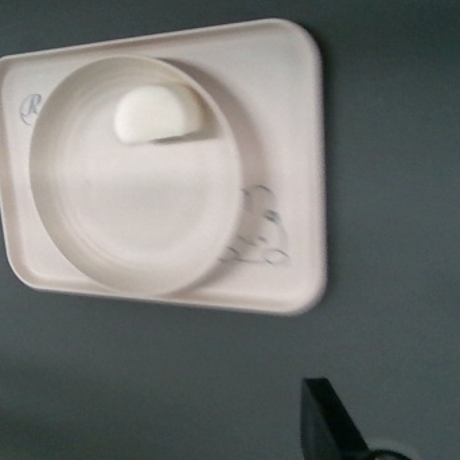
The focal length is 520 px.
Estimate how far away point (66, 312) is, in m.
0.508
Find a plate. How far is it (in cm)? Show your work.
Position in the image: (144, 217)
Endpoints: (135, 55), (135, 295)
Size in the image = 295 - 55 = 240 px
Physical size ≈ 20.4 cm
Depth = focal length · physical size / size in the image = 520 · 20.4 / 240 = 44.2 cm
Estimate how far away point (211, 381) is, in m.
0.458
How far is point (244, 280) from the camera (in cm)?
42.1
